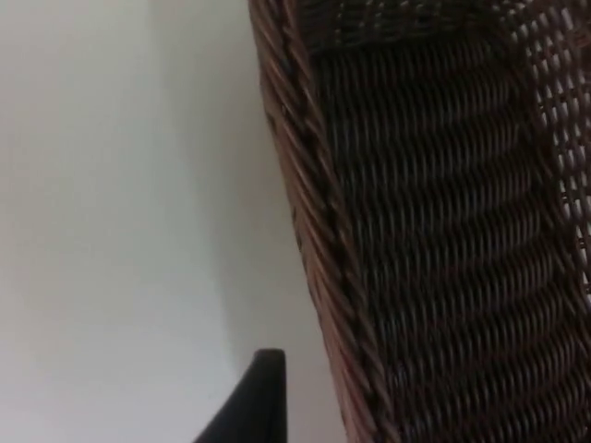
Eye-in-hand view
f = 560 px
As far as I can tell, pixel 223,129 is 25.0 centimetres from the camera.
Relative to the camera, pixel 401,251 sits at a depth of 27.0 centimetres.
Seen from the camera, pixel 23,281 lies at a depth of 21.0 centimetres.
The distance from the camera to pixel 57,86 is 22.5 centimetres.
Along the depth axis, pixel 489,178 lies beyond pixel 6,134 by 7.7 centimetres.
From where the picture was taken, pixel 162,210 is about 23.4 centimetres away.
